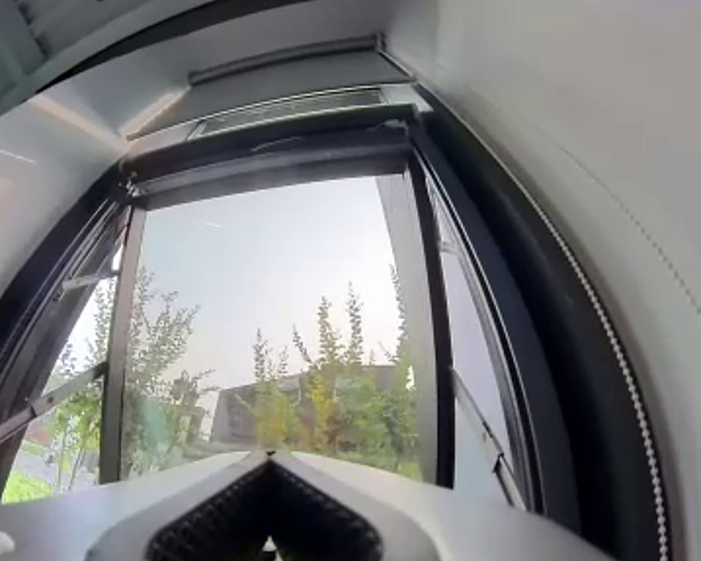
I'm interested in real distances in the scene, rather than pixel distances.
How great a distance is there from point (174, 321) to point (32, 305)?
11.20 inches

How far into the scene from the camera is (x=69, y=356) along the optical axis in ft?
1.314

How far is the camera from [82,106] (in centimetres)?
45.2

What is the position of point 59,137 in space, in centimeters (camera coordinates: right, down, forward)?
(-56.7, -32.0, 39.6)

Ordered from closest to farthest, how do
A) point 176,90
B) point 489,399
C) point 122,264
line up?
point 489,399 < point 122,264 < point 176,90

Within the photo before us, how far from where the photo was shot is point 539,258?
10.93 inches

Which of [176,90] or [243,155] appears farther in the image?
[176,90]

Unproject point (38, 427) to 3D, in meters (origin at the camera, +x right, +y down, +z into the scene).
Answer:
(-0.534, 0.258, 0.298)

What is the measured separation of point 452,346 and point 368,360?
0.145 metres

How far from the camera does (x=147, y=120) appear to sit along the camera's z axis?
71.1 cm

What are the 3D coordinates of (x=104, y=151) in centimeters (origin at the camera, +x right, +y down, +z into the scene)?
(-57.0, -33.6, 53.6)

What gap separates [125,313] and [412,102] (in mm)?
789

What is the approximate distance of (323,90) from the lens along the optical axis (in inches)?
24.19

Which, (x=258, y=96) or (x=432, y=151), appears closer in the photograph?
(x=432, y=151)

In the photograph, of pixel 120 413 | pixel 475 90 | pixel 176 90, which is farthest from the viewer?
pixel 176 90

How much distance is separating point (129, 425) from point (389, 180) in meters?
0.777

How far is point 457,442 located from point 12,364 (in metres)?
0.704

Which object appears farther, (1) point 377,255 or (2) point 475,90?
(1) point 377,255

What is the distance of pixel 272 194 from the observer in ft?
2.117

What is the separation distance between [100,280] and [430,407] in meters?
0.708

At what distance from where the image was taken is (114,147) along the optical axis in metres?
0.571

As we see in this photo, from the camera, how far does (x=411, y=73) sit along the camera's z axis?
0.689m

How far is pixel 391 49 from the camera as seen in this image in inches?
35.83
